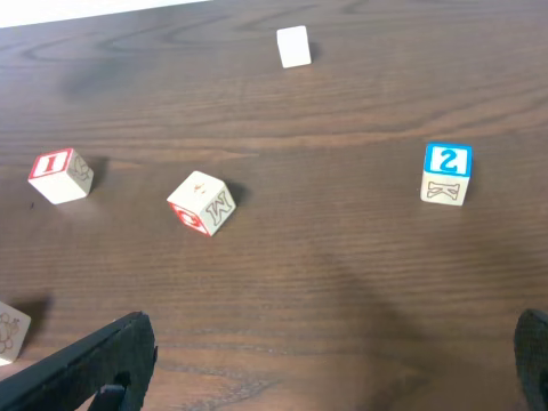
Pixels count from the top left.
Am I right that the plain pale cube at (292, 41) is wider than 70mm? True or false?

false

Which is nearer to us in this shot, the plain pale cube at (292, 41) or the block at (62, 175)? Reply in plain English.

The block, by the look of it.

